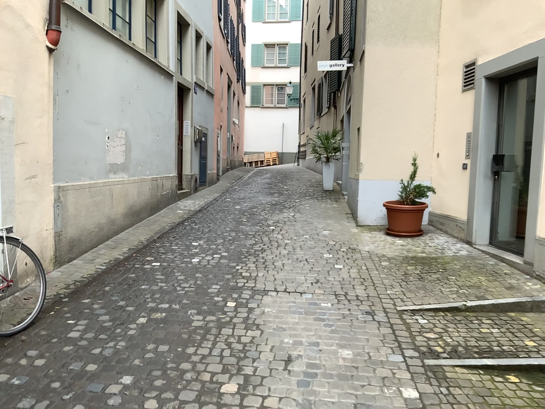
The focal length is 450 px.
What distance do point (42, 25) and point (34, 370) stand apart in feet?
9.77

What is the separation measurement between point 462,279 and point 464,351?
1694 mm

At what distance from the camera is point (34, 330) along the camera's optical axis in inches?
127

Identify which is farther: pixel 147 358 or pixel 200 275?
pixel 200 275

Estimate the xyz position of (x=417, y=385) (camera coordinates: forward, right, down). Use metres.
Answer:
(2.68, 0.88, 1.07)

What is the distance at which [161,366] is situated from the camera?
2.80m

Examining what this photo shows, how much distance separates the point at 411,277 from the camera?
4.68 meters

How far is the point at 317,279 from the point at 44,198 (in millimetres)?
2687

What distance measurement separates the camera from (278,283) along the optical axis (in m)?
4.35

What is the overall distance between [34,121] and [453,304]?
3.97 metres

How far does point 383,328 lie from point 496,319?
3.32 ft

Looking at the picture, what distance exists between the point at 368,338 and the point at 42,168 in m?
3.18

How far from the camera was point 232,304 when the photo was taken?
381 cm

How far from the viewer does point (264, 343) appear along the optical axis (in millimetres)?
3137

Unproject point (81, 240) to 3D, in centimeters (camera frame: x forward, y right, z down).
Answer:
(495, -204, 39)

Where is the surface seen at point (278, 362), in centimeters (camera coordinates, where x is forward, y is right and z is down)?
(288, 7, 100)

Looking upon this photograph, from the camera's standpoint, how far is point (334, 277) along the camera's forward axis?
4.59m

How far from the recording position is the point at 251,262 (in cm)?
499

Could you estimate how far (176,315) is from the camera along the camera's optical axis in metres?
3.59
